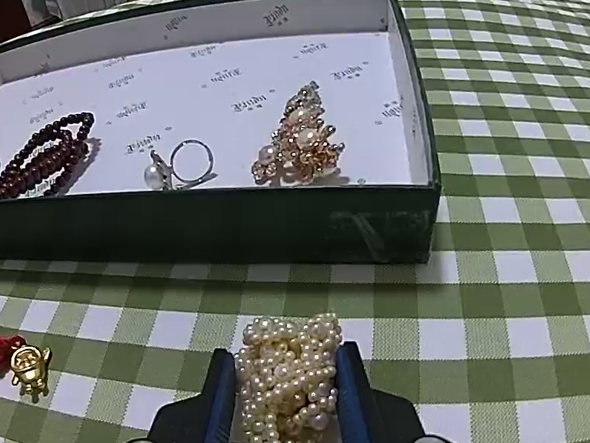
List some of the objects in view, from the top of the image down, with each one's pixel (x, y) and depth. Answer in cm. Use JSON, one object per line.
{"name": "pearl brooch", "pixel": [301, 149], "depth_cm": 18.1}
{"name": "silver ring", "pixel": [159, 175], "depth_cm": 18.9}

